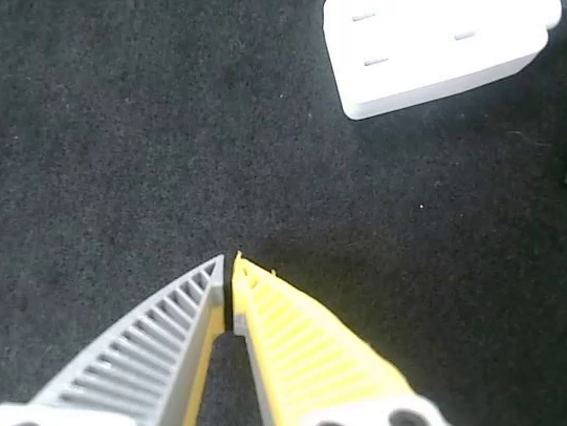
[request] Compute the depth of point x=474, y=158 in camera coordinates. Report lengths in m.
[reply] It's about 0.136m away.
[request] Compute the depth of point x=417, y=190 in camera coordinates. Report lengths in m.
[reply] Close to 0.136m.
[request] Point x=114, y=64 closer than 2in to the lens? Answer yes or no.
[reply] No.
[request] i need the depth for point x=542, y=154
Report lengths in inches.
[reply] It's roughly 5.3in from the lens.
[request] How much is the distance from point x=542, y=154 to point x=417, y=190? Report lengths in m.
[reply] About 0.035m.
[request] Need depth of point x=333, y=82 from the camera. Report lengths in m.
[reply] The camera is 0.137m from point x=333, y=82.
